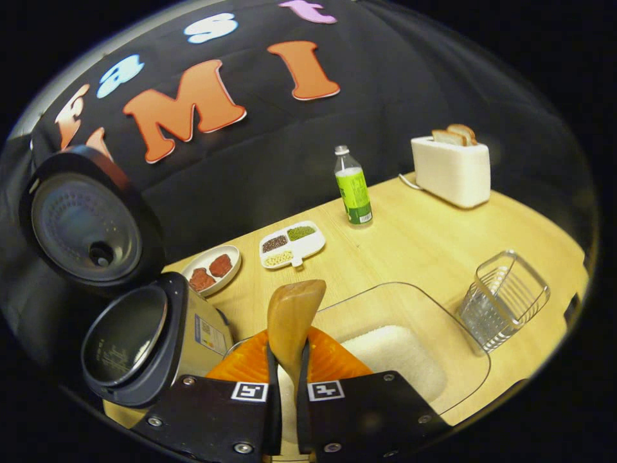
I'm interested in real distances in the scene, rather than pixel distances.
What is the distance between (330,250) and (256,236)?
30.0cm

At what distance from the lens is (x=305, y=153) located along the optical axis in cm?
62.4

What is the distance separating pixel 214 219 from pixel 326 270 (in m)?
0.482

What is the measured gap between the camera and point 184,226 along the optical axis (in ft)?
2.178

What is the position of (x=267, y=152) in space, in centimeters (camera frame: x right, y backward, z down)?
(-12.3, -59.7, -28.6)

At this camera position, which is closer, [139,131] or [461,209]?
[461,209]

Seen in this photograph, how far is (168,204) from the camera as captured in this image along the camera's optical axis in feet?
2.001

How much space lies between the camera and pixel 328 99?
54.0cm

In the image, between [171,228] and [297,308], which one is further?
[171,228]

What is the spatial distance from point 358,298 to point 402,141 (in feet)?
2.237

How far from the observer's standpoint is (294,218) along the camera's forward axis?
2.231ft

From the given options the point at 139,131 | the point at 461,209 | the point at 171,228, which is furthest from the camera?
the point at 171,228

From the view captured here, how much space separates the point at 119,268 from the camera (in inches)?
8.98

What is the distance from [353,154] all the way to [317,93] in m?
0.267

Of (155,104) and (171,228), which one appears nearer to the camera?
(155,104)

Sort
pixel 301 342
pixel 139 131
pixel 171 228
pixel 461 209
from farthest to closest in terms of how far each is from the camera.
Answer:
pixel 171 228
pixel 139 131
pixel 461 209
pixel 301 342

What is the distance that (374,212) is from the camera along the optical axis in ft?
1.723

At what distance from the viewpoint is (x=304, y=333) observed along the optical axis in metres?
0.100

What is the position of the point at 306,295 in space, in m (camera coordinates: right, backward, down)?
(0.000, -0.104, 0.038)

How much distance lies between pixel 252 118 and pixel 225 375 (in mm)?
677

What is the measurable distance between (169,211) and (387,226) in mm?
708

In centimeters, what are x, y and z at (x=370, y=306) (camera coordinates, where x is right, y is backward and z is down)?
(9.3, -27.3, 12.2)

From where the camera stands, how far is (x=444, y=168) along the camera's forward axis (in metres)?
0.394
